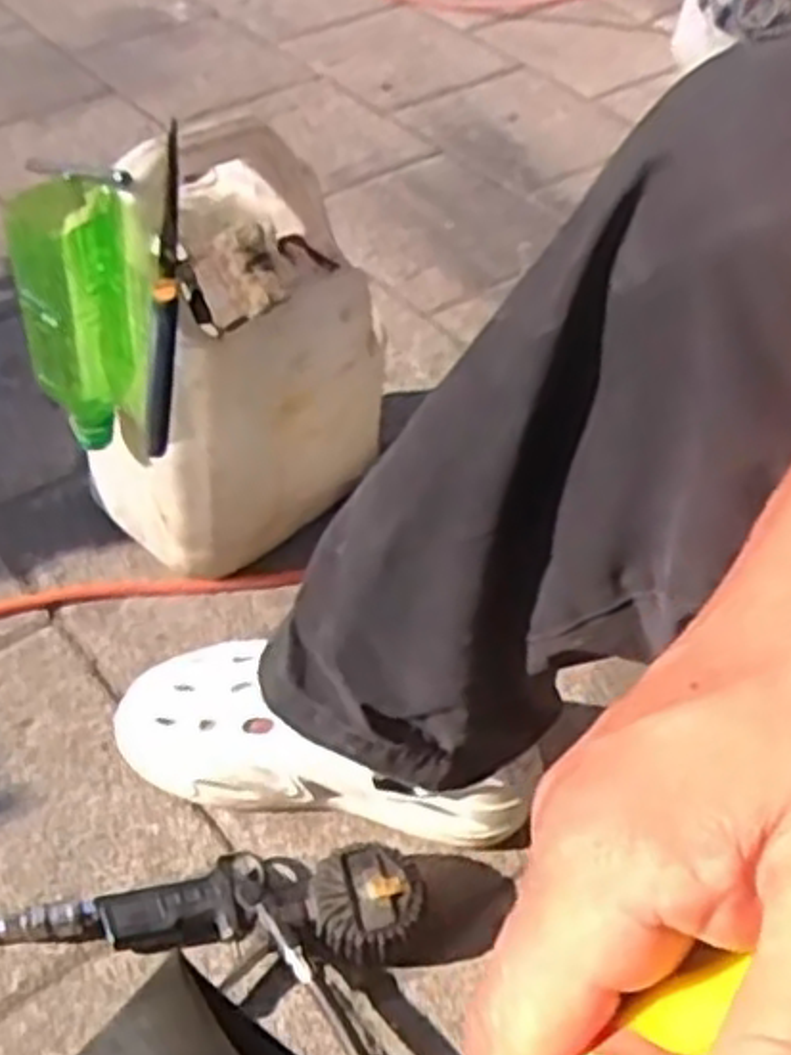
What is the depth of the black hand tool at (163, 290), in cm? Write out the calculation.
Opposite edges: (176, 122), (156, 459)
Actual size parallel to the image plane ~ 19.9 cm
Apparent size = sqrt((176 - 156)**2 + (459 - 122)**2) = 338 px
Focal length ~ 1130 px
Depth = focal length * actual size / apparent size = 1130 * 19.9 / 338 = 66.5 cm
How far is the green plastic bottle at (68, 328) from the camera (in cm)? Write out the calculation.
Opposite edges: (64, 175), (104, 448)
Actual size parallel to the image plane ~ 17.4 cm
Apparent size = sqrt((104 - 64)**2 + (448 - 175)**2) = 276 px
Depth = focal length * actual size / apparent size = 1130 * 17.4 / 276 = 71.2 cm
